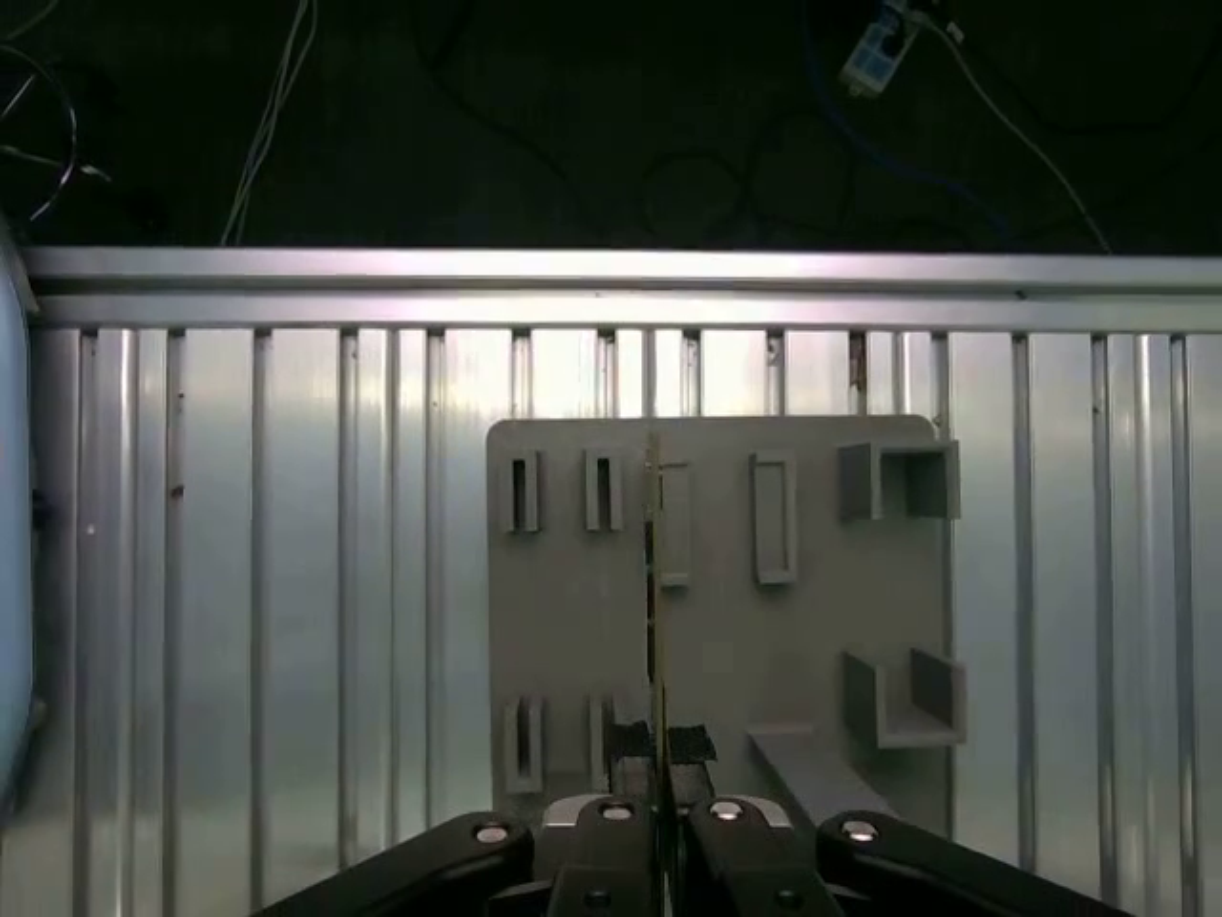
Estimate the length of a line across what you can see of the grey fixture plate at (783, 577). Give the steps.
Physical span ≈ 21.2 cm
Opposite edges: (489, 627), (947, 622)
Span in pixels = √((947 - 489)² + (627 - 622)²) = 458 px
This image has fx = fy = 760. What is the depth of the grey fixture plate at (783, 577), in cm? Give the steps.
Distance = focal length × physical span / span in pixels = 760 × 21.2 / 458 = 35.2 cm
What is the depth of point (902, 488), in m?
0.352
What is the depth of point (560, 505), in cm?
34.4
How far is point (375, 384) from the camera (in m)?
0.350
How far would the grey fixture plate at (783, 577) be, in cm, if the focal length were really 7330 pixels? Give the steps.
Distance = focal length × physical span / span in pixels = 7330 × 21.2 / 458 = 339.3 cm
